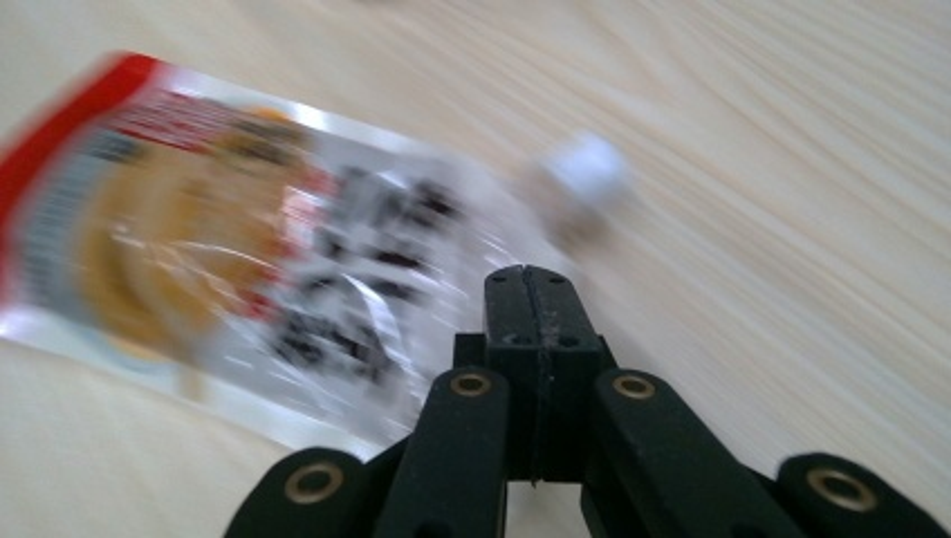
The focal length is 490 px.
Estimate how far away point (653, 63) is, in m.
0.162
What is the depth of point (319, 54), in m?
0.169
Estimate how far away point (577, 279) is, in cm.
13.7
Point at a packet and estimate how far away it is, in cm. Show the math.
Position in the image: (252, 247)
Endpoints: (209, 408), (322, 112)
Apparent size = √((322 - 209)² + (408 - 112)²) = 317 px
Physical size ≈ 9.6 cm
Depth = focal length · physical size / apparent size = 490 · 9.6 / 317 = 14.8 cm
